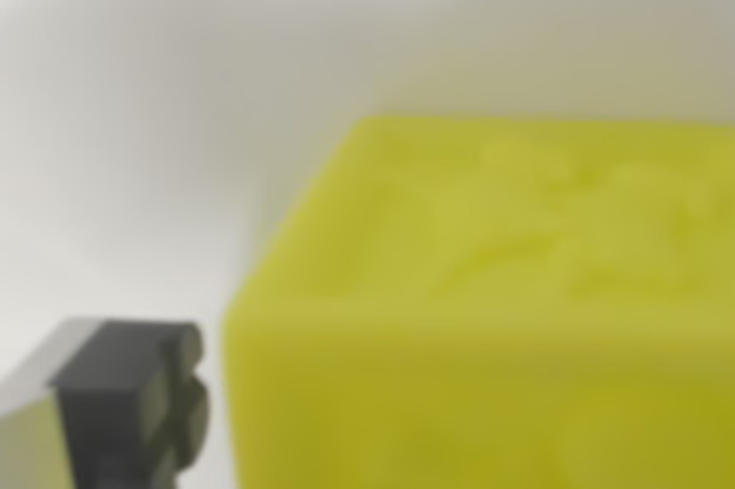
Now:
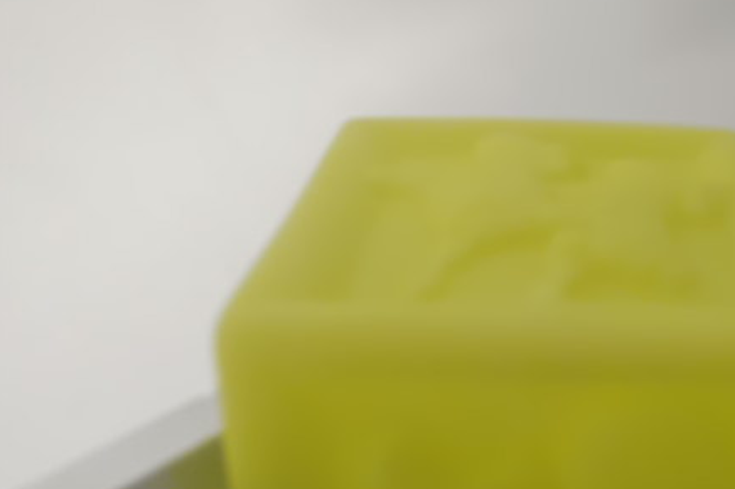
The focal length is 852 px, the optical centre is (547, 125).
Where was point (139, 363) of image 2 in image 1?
out of view
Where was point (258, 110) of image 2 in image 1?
[10, 306]
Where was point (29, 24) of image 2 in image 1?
out of view
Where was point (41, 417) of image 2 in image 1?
out of view
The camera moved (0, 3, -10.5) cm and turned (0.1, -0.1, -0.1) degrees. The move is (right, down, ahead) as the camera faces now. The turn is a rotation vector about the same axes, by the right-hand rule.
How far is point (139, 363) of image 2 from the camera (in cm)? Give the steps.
Same point in image 1: out of view, so can't triangulate
Estimated depth ≈ 25.3 cm
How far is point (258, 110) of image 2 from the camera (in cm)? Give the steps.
Same point in image 1: (10, 306)
Lens distortion: small
With the camera's turn undone = (10, 306) rotated by (-0.1, 0.1, 0.1) degrees = (12, 306)
Shift in x = 12 - 258 = -246 px
Pixels from centre = 12 - 547 = -535 px
Depth = (focal length × move right - pixels from centre × move ahead) / shift = (852 × 0 - (-535) × (-10.5)) / (-246) = (0 - 5617.5) / (-246) = -5617.5 / (-246) = 22.8 cm
